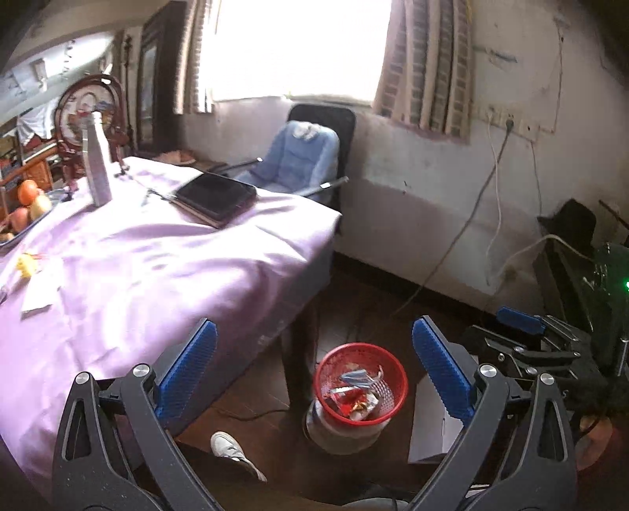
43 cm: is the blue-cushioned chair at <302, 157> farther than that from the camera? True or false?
true

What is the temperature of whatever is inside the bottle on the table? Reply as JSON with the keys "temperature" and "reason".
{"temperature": null, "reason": "A photo can't show how warm or cold the bottle's contents are."}

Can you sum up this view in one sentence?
My blue-padded gripper jaws are in the foreground of a room with a cloth-covered table holding a bottle and some fruit, a red-rimmed waste bin on the floor, and a cushioned chair near a bright window.

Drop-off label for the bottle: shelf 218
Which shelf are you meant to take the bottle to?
The bottle should go to shelf 218.

